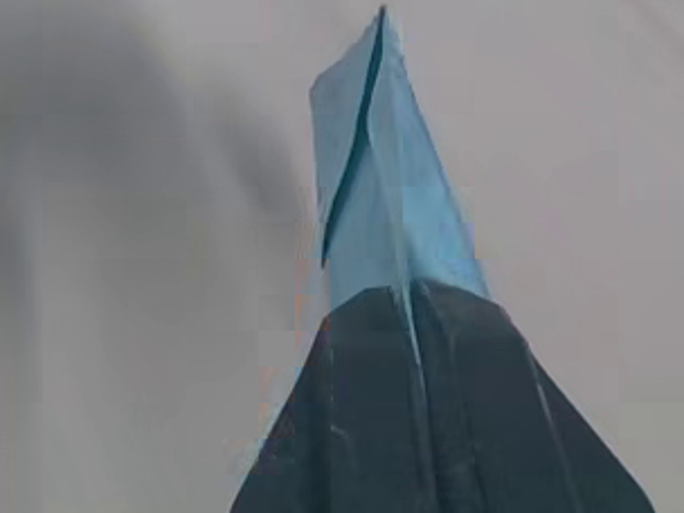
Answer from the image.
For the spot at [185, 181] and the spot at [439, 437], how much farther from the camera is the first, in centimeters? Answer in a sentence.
The distance from the camera to the spot at [185, 181] minus the distance to the spot at [439, 437] comes out to 20.9 centimetres.
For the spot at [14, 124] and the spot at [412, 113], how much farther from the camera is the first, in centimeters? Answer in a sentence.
The distance from the camera to the spot at [14, 124] minus the distance to the spot at [412, 113] comes out to 15.4 centimetres.
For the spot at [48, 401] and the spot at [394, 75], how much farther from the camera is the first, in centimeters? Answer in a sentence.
The distance from the camera to the spot at [48, 401] minus the distance to the spot at [394, 75] comes out to 8.0 centimetres.
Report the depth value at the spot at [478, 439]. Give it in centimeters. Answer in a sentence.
The camera sees the spot at [478, 439] at a depth of 6.6 centimetres.
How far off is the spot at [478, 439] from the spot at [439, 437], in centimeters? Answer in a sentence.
The actual distance between the spot at [439, 437] and the spot at [478, 439] is close to 0.3 centimetres.
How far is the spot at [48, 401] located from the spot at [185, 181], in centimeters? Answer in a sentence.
The Euclidean distance from the spot at [48, 401] to the spot at [185, 181] measures 8.8 centimetres.
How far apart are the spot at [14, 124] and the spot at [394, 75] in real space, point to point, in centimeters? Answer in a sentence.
The direct distance between the spot at [14, 124] and the spot at [394, 75] works out to 19.0 centimetres.
